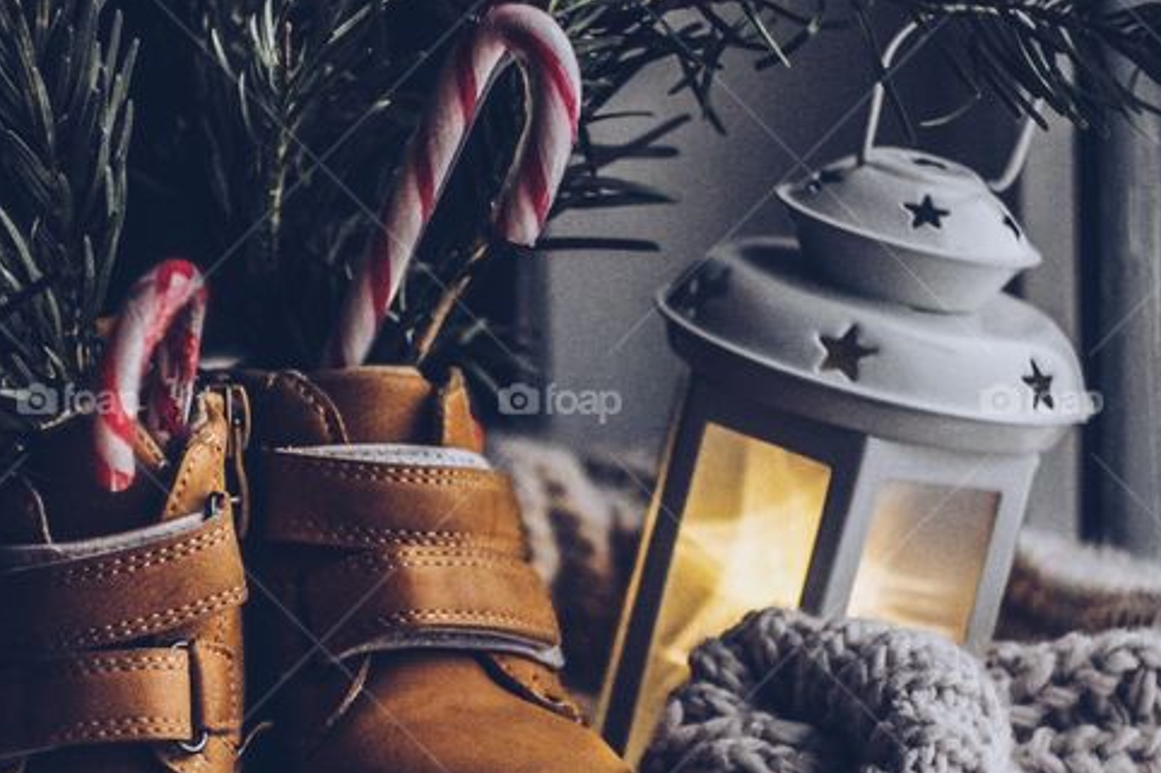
(1) depth of the tan leather boot at pixel x=95, y=762
1. 28.6 centimetres
2. 17.1 centimetres
3. 47.7 centimetres
4. 10.2 centimetres
Solution: 3
(2) Give me the depth of the white metal lantern at pixel x=849, y=420.
1. 113.3 centimetres
2. 26.5 centimetres
3. 54.7 centimetres
Solution: 3
(3) Does point x=1145, y=181 or point x=355, y=80 sit farther from the camera?
1. point x=355, y=80
2. point x=1145, y=181
Solution: 2
(4) Tell me how far it is between the tan leather boot at pixel x=95, y=762 and the white metal lantern at pixel x=849, y=420.
1. 35.6 centimetres
2. 18.0 centimetres
Solution: 2
(5) Depth estimate for the red and white candy cane at pixel x=449, y=143, please.
1. 94.4 centimetres
2. 52.1 centimetres
Solution: 2
